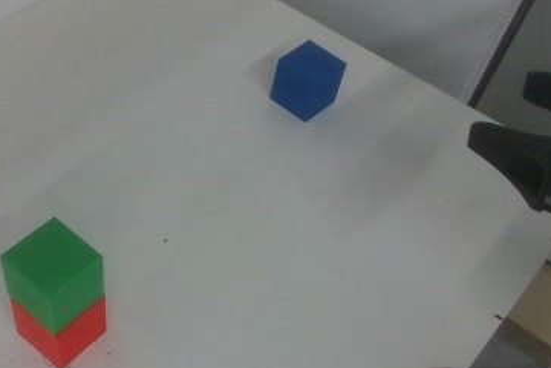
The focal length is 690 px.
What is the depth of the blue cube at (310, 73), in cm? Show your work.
True size ≈ 6.6 cm
Edge pixels: (288, 109), (325, 51)
Size in the image = √((325 − 288)² + (109 − 51)²) = 69 px
Distance from the camera = focal length × true size ÷ size in the image = 690 × 6.6 ÷ 69 = 66.0 cm
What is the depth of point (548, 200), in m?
0.452
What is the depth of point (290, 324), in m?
0.570
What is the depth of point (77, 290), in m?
0.475
